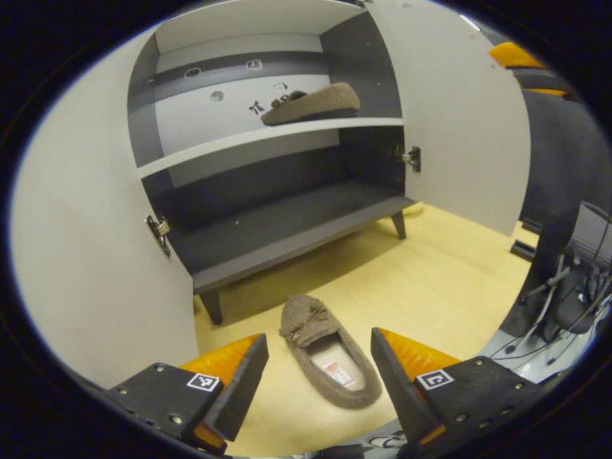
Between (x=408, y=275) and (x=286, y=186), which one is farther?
(x=286, y=186)

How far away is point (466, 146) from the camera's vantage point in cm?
24.9

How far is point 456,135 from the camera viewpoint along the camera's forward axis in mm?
257

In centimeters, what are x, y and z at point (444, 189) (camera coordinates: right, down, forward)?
(26.9, -8.9, 33.2)

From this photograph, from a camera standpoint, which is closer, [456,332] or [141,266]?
[141,266]

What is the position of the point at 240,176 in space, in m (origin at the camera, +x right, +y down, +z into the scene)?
(-0.168, -0.152, 0.492)

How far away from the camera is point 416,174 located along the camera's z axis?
1.241 ft

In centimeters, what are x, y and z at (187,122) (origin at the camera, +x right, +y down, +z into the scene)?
(-28.9, -29.0, 37.5)

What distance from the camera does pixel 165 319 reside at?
0.137m

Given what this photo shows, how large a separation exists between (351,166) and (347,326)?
0.480 m

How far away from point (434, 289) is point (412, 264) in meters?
0.085

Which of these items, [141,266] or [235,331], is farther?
[235,331]

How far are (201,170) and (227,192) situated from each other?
0.309 feet

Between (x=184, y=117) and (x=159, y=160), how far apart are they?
0.975ft

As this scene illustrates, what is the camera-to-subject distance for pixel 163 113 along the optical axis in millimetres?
330

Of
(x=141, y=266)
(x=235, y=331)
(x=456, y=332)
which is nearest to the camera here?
(x=141, y=266)

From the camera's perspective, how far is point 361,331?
0.277m

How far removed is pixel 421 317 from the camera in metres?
0.266

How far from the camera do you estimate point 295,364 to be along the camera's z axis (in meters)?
0.245

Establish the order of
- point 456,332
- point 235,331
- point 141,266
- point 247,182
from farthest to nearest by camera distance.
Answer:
point 247,182, point 235,331, point 456,332, point 141,266

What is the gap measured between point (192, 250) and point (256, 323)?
198 millimetres

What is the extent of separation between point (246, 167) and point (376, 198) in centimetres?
32.9

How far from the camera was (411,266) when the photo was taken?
0.378 metres
